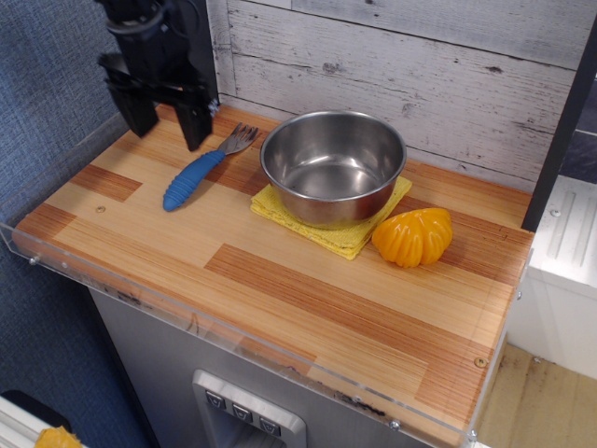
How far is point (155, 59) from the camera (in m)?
0.41
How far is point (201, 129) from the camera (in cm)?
46.1
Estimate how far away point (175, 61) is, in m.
0.43
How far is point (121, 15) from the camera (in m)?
0.39
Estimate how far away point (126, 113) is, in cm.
46.5
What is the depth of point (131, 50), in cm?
40.8
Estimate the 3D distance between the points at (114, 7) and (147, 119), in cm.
12.0
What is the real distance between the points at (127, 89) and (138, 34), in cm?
7.4
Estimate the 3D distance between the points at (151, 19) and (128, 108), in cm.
9.1
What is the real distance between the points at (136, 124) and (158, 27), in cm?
10.4
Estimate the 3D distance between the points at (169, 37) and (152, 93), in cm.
4.9
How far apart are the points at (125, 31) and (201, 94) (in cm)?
6.8
